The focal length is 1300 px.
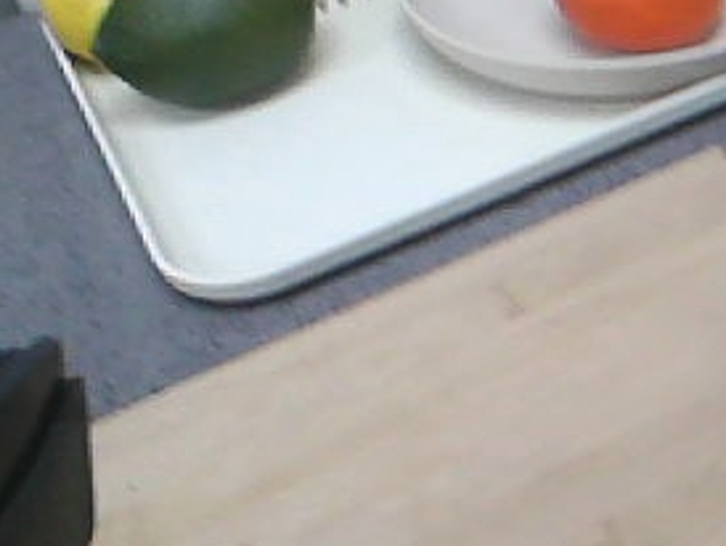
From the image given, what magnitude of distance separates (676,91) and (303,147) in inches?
5.67

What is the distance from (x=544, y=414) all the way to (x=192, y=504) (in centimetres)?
9.4

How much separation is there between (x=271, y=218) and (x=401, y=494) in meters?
0.151

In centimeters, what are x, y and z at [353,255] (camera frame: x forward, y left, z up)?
(43.6, 0.3, 0.6)

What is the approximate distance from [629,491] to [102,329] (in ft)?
0.630

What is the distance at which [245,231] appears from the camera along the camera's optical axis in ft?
1.523

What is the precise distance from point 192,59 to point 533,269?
0.172 m

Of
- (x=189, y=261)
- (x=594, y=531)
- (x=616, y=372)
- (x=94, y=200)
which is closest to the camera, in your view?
(x=594, y=531)

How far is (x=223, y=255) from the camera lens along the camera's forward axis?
17.91 inches

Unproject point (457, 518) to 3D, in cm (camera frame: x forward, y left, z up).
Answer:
(33.4, -2.4, -6.1)

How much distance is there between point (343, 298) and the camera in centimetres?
42.9

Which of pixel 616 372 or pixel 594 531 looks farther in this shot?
pixel 616 372

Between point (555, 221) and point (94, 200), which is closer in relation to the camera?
point (555, 221)

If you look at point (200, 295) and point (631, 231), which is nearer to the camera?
point (631, 231)

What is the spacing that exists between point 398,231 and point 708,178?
0.105 metres

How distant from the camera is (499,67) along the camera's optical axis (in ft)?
1.603

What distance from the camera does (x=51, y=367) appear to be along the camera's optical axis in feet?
0.330

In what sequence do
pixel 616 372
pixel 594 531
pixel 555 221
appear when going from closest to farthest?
pixel 594 531, pixel 616 372, pixel 555 221

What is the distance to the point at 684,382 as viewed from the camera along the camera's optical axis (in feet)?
1.157

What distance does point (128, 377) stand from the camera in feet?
1.384

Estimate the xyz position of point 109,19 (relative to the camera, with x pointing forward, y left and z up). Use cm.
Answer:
(50.6, 9.6, 9.7)

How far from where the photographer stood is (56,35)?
56.7 centimetres

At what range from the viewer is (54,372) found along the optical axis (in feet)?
0.332
